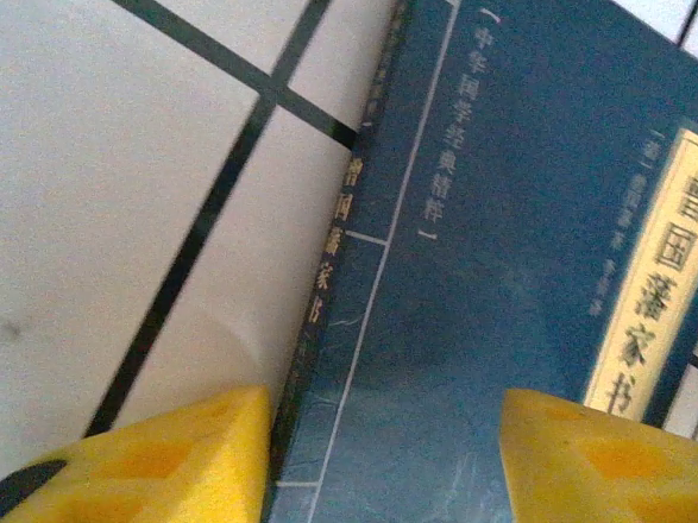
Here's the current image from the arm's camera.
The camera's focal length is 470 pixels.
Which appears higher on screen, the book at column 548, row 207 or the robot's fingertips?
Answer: The book at column 548, row 207.
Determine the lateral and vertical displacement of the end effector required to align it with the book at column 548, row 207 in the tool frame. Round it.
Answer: Right 4cm, then up 3cm.
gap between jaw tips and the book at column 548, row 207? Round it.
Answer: About 6cm.
